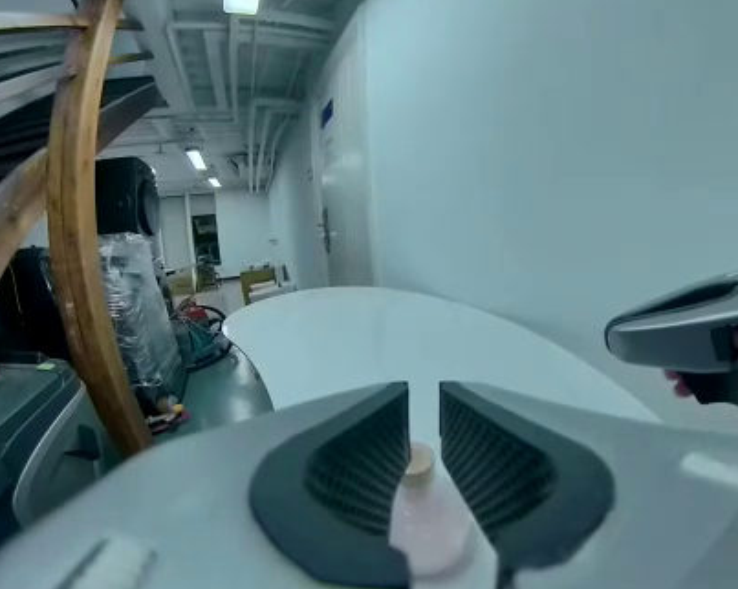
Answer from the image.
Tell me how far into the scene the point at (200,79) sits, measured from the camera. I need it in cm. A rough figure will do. 198 centimetres
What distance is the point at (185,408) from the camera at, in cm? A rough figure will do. 161 centimetres
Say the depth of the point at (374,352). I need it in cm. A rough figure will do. 56 centimetres
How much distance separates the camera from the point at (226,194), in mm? 3753 millimetres
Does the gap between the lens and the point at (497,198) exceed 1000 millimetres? no
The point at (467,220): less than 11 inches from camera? no
